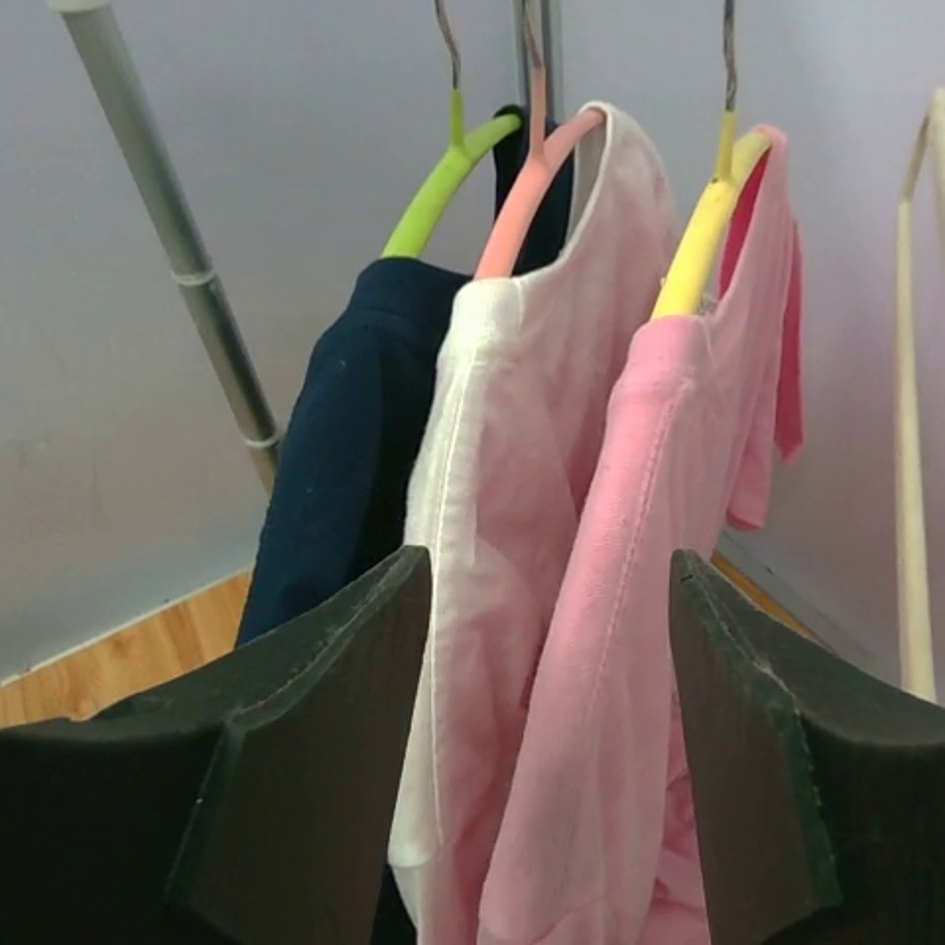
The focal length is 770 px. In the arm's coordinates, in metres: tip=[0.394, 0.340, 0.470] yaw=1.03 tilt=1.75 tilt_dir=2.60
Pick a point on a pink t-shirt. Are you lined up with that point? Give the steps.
Pink t-shirt: at (597, 861)
Going straight down, the gripper lands at: (553, 686)
Offset right in the image: about 0.010 m
Offset up in the image: about -0.022 m
Image right, in the arm's axes = (cos(yaw), sin(yaw)) = (cos(1.03), sin(1.03)) = (0.515, 0.857)
Image up, in the arm's axes = (-sin(yaw), cos(yaw)) = (-0.857, 0.515)
Move = offset right * image right + offset up * image up = 0.010 * (0.515, 0.857) + (-0.022) * (-0.857, 0.515) = (0.024, -0.003) m
Target = tip + move = (0.394, 0.340) + (0.024, -0.003) = (0.418, 0.337) m
Distance to move = sqrt(0.024^2 + (-0.003)^2) = 0.024 m
Lined up (within 0.02 m)? 0.024 >= 0.02, so no
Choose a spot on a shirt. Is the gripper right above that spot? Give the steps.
Shirt: at (532, 359)
Going straight down, the gripper lands at: (553, 686)
Offset right in the image: about -0.009 m
Offset up in the image: about 0.115 m
Image right, in the arm's axes = (cos(yaw), sin(yaw)) = (cos(1.03), sin(1.03)) = (0.515, 0.857)
Image up, in the arm's axes = (-sin(yaw), cos(yaw)) = (-0.857, 0.515)
Move = offset right * image right + offset up * image up = -0.009 * (0.515, 0.857) + 0.115 * (-0.857, 0.515) = (-0.103, 0.052) m
Target = tip + move = (0.394, 0.340) + (-0.103, 0.052) = (0.291, 0.392) m
Distance to move = sqrt((-0.103)^2 + 0.052^2) = 0.115 m
Lined up (within 0.02 m)? 0.115 >= 0.02, so no
